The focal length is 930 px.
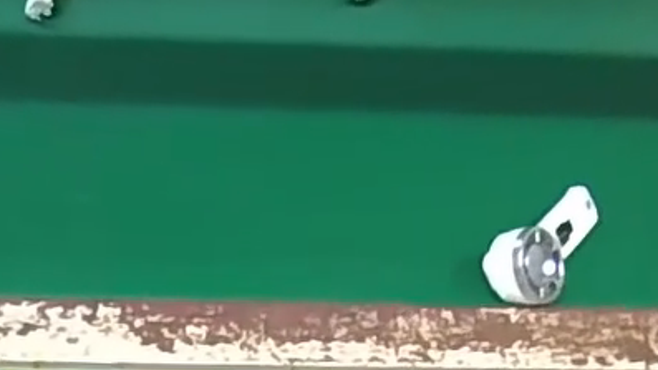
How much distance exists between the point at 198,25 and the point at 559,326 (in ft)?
1.197

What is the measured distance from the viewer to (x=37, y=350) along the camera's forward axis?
44.9 centimetres

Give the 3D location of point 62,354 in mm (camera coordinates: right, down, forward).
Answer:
(-129, 81, 449)

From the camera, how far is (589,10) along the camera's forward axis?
27.89 inches

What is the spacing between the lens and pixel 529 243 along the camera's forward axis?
0.478 meters

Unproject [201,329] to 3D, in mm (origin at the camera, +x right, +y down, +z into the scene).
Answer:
(-63, 72, 462)

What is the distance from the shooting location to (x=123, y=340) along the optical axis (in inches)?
17.98

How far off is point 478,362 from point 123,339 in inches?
6.87

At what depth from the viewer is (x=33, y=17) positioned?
0.654 metres

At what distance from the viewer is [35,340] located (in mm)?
454

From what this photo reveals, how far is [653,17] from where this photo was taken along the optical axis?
0.698 meters

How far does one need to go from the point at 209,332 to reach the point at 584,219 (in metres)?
0.217

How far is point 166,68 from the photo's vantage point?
27.31 inches

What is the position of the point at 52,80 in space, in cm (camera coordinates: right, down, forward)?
(-19.9, -7.5, 66.8)

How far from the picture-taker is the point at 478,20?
0.710 m

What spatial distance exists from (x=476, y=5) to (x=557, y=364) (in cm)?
34.5

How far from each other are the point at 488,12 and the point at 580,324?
1.035ft

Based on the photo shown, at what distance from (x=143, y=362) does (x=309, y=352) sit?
80 millimetres
